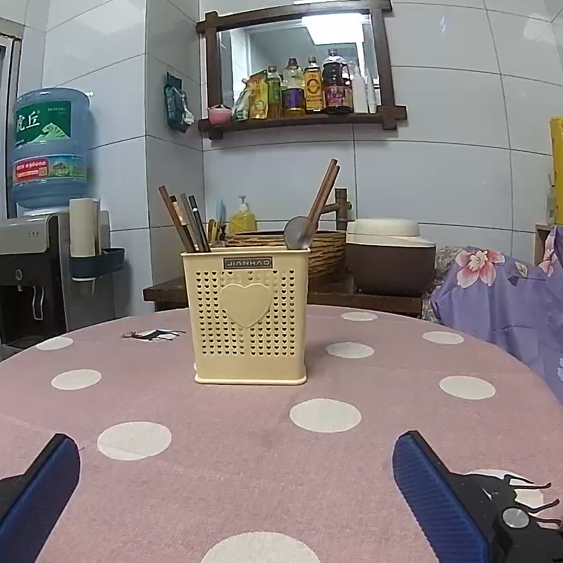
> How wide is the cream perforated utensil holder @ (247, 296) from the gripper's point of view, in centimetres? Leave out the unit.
12.9
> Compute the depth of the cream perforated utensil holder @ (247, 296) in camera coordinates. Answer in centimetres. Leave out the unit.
42.9
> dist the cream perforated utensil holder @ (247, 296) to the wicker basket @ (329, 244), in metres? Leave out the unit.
0.682
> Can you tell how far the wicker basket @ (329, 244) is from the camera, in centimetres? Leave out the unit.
103.9
